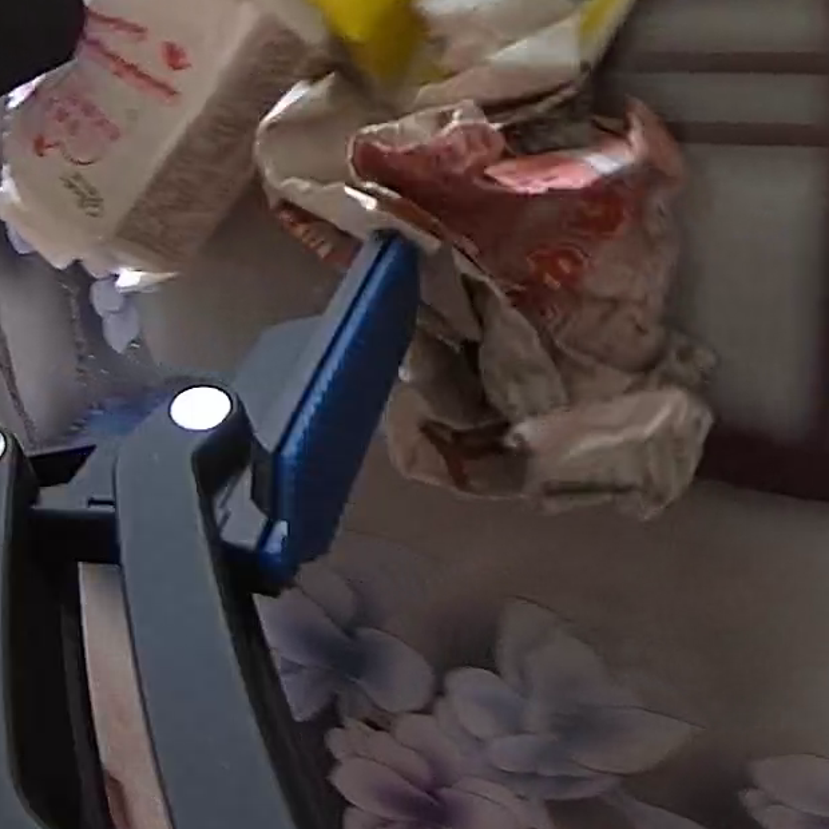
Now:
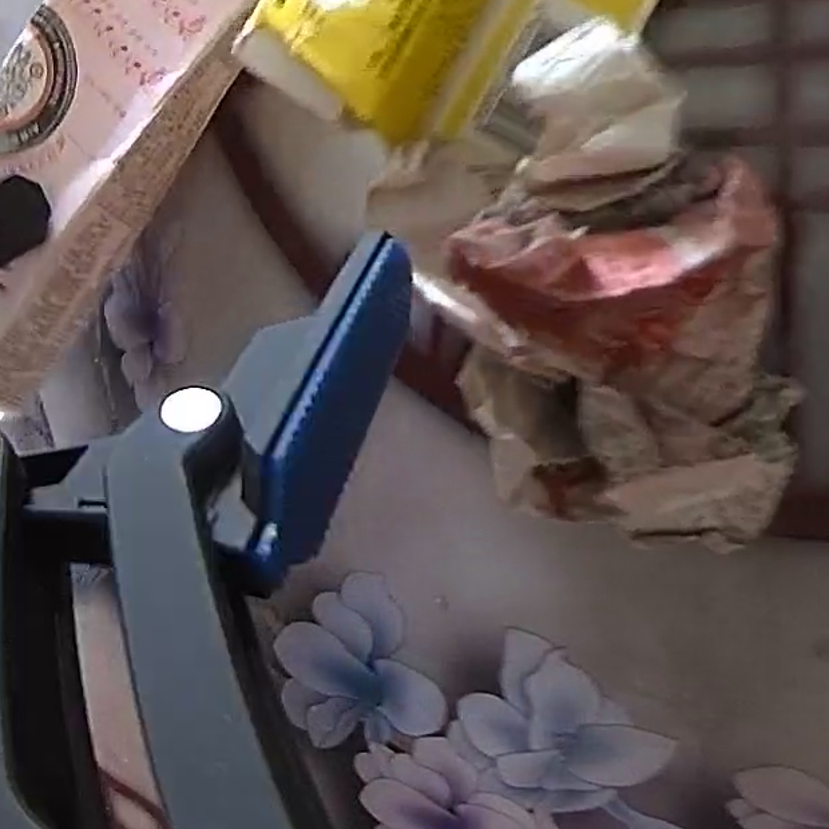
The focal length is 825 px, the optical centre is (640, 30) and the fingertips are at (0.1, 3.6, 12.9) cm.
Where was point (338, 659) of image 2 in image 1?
[316, 626]
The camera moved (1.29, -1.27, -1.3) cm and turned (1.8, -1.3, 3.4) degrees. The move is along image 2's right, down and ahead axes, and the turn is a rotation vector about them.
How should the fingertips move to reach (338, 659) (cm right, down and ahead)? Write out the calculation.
Same point in image 1: (316, 626)
Lens distortion: too large to triangulate
Depth ≈ 15.4 cm
Right of the camera ≈ -7.7 cm
Down from the camera ≈ 16.1 cm
From the fingertips = (right, down, depth) - fingertips = (-7.7, 16.1, 15.4) - (0.1, 3.6, 12.9) = (-7.8, 12.5, 2.5) cm
Would closing now pinch that exact spot? no
